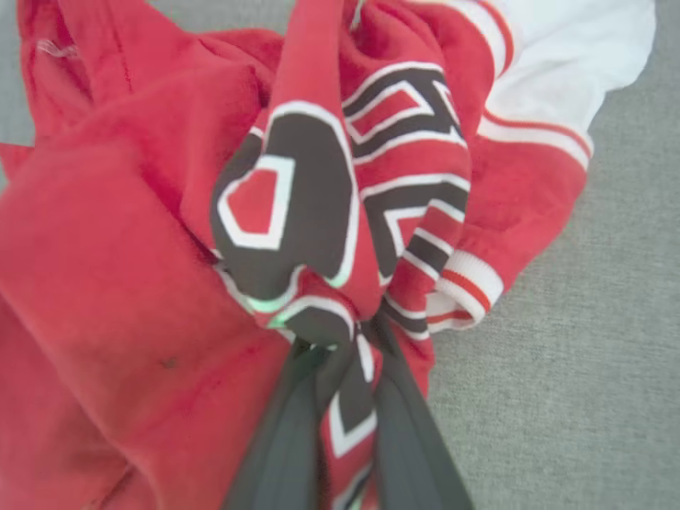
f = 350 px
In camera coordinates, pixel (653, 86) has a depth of 15 centimetres.
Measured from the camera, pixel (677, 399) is 13 centimetres away.
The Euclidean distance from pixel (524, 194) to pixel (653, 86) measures 10 centimetres.
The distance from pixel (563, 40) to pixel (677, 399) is 15 centimetres.
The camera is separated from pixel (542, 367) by 13 centimetres.
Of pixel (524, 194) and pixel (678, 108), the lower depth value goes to pixel (524, 194).
